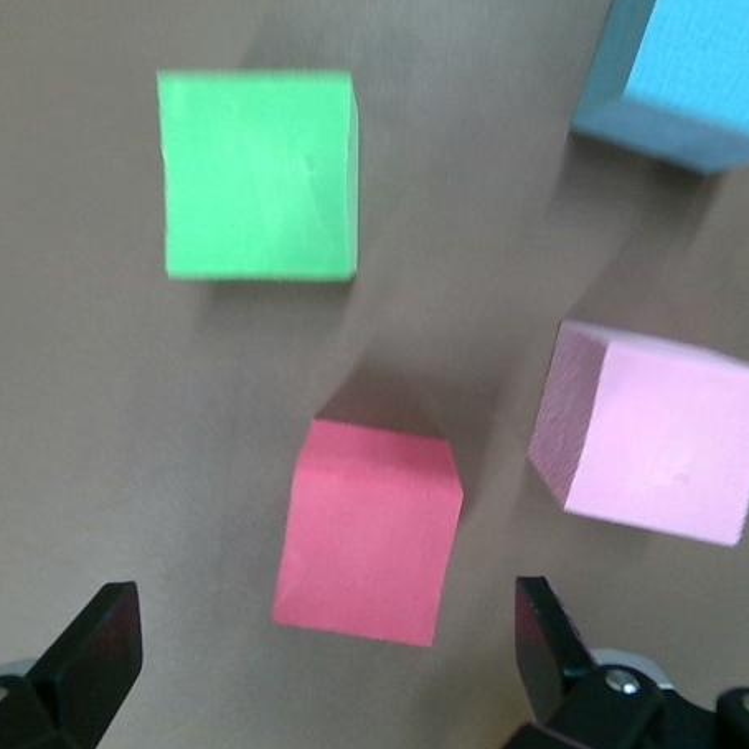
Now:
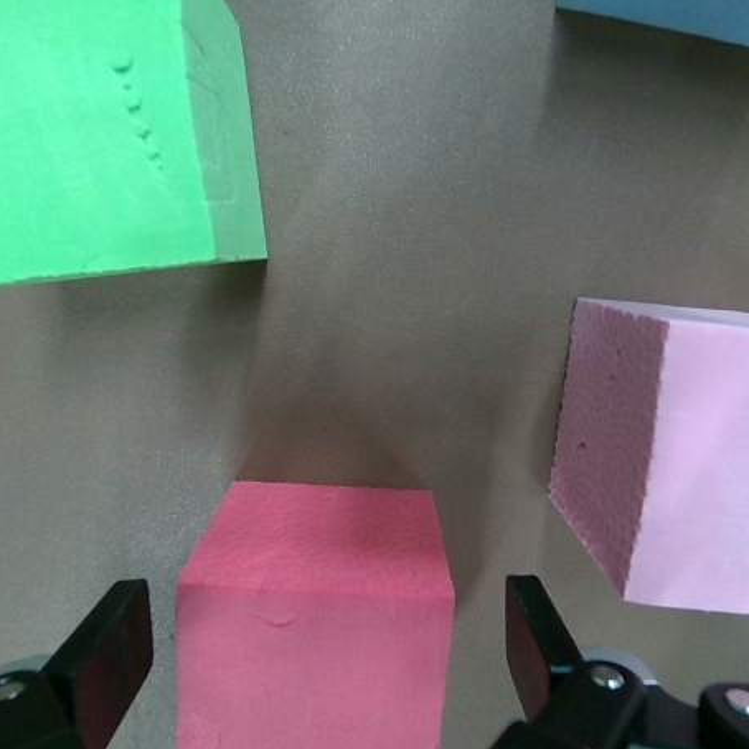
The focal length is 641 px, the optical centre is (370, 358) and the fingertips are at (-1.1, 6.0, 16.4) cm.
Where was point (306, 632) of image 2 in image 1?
[368, 509]
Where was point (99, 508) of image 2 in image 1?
[218, 427]
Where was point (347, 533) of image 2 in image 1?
[395, 456]
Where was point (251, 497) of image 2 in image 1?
[329, 429]
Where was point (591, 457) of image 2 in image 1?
[558, 426]
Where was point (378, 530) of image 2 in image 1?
[414, 457]
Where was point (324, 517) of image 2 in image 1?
[379, 445]
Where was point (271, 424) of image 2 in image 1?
[344, 382]
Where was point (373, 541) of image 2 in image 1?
[412, 462]
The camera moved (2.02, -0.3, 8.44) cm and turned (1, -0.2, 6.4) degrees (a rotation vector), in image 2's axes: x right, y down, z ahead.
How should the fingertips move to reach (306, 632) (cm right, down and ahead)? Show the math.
Same point in image 1: (368, 509)
Lens distortion: small
Without the rotation = (368, 509) rotated by (-1, 0.2, -6.4) degrees = (388, 520)
Disparity in y = 520 - 632 = -112 px
Pixels from centre = 520 - 358 = 162 px
Depth = (focal length * move down - pixels from centre * move ahead) / disparity = (641 * (-0.3) - 162 * 8.44) / (-112) = (-192.3 - 1367.28) / (-112) = -1559.58 / (-112) = 13.9 cm
Right of the camera = (x - centre x) * depth / focal length = (306 - 370) * 13.9 / 641 = -1.4 cm
Down from the camera = (y - centre y) * depth / focal length = (632 - 358) * 13.9 / 641 = 5.9 cm
Offset = (right, down, depth) - fingertips = (-1.4, 5.9, 13.9) - (-1.1, 6.0, 16.4) = (-0.3, -0.1, -2.5) cm
If I closed now, would that point be between the fingertips? yes
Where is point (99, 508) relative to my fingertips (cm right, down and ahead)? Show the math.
Same point in image 1: (218, 427)
Lens distortion: small
Without the rotation = (218, 427) rotated by (-1, 0.2, -6.4) degrees = (229, 455)
Disparity in x = 229 - 99 = 130 px
Pixels from centre = 229 - 370 = -141 px
Depth = (focal length * move right - pixels from centre * move ahead) / disparity = (641 * 2.02 - (-141) * 8.44) / 130 = (1294.82 - (-1190.04)) / 130 = 2484.86 / 130 = 19.1 cm
Right of the camera = (x - centre x) * depth / focal length = (99 - 370) * 19.1 / 641 = -8.1 cm
Down from the camera = (y - centre y) * depth / focal length = (508 - 358) * 19.1 / 641 = 4.5 cm
Offset = (right, down, depth) - fingertips = (-8.1, 4.5, 19.1) - (-1.1, 6.0, 16.4) = (-7.0, -1.5, 2.7) cm
If I closed now, would that point be between the fingertips? no
